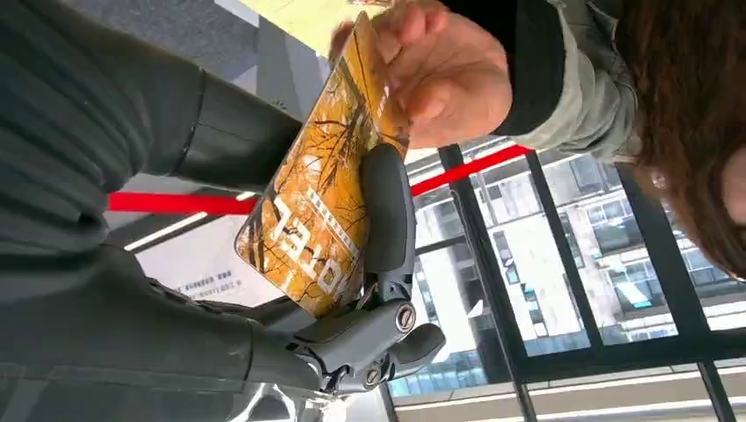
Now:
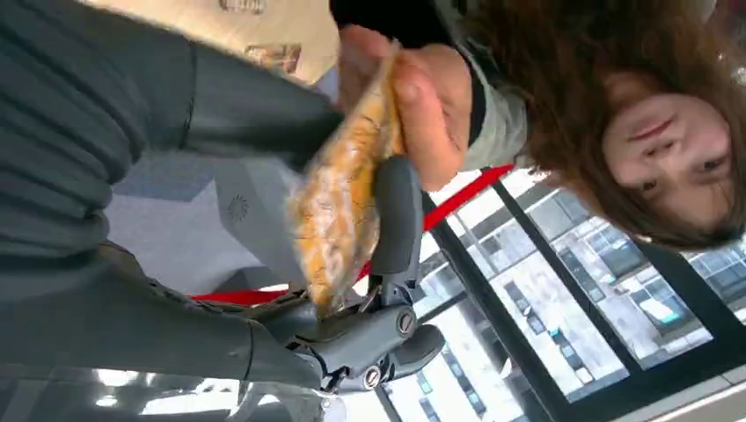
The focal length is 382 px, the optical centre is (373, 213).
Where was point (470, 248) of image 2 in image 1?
[477, 190]
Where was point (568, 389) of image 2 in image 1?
[526, 338]
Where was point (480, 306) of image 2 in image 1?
[472, 247]
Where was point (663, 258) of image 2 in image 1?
[659, 244]
